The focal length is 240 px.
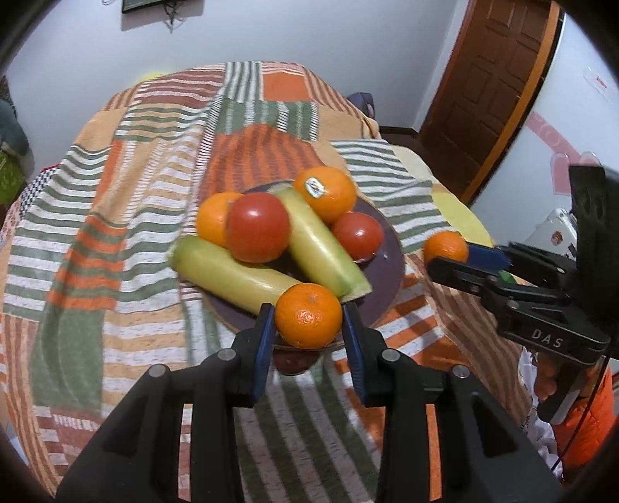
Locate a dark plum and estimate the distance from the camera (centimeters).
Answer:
(292,357), 15.0 centimeters

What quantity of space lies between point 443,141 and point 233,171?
2.06 m

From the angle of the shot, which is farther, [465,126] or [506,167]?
[465,126]

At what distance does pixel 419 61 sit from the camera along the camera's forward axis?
1.29 meters

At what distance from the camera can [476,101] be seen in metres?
1.24

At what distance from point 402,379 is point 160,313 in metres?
0.19

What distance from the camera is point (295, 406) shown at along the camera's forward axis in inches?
5.52

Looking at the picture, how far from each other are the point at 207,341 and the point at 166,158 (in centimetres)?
25.3

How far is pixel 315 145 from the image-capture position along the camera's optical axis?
35.7 cm

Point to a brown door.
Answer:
(491, 89)

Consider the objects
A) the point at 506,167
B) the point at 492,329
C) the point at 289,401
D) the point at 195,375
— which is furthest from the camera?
the point at 506,167

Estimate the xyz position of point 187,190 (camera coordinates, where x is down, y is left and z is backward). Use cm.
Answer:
(-7.1, 14.9, -25.4)

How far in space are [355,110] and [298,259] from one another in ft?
1.61

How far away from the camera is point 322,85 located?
54.0cm

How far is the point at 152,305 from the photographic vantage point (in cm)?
17.0

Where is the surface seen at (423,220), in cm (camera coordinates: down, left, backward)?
(-3.9, -15.4, -29.5)

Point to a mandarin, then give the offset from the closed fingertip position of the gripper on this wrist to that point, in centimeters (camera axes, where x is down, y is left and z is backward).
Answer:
[308, 315], offset (-0.5, 0.1, 2.7)

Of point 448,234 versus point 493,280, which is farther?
point 448,234

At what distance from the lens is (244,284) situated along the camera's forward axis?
15.6 cm

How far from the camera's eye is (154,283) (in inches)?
6.88

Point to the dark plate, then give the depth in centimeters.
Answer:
(387, 271), 20.9 centimeters
